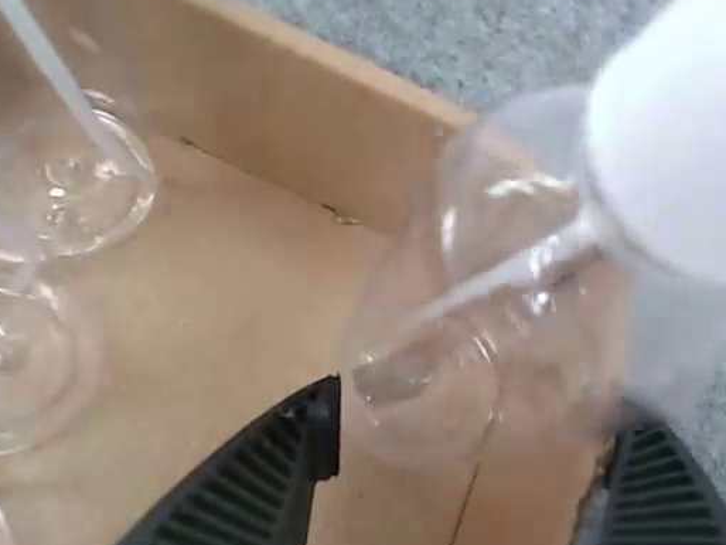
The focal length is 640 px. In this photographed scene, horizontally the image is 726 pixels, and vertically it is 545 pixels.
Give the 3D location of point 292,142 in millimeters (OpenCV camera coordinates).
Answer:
(-21, -39, 196)

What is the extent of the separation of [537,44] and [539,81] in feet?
0.06

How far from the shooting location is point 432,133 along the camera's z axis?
16.9 cm

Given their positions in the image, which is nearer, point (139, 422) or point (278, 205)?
point (139, 422)

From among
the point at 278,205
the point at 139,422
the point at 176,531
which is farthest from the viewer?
the point at 278,205

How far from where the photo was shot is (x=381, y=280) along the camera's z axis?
208mm

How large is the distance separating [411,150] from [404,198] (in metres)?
0.02

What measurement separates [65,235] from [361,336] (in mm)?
95

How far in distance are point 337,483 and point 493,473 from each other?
0.146 feet

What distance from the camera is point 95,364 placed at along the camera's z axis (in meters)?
0.19

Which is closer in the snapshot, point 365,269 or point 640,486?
point 640,486

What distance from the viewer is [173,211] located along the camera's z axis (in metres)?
0.21

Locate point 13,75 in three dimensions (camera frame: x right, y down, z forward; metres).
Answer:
(-0.102, -0.057, 0.197)

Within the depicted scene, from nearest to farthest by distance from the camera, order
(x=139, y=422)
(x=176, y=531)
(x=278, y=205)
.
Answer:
(x=176, y=531), (x=139, y=422), (x=278, y=205)

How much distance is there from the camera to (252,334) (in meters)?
0.19

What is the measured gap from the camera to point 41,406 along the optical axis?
17.9 centimetres

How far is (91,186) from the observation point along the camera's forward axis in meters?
0.21

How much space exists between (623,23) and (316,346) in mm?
211

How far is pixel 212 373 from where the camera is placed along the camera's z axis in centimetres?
18.8

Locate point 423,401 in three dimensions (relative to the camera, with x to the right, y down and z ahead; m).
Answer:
(0.019, 0.040, 0.194)

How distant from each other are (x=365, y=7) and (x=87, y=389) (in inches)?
7.26

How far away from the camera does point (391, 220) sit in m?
0.21
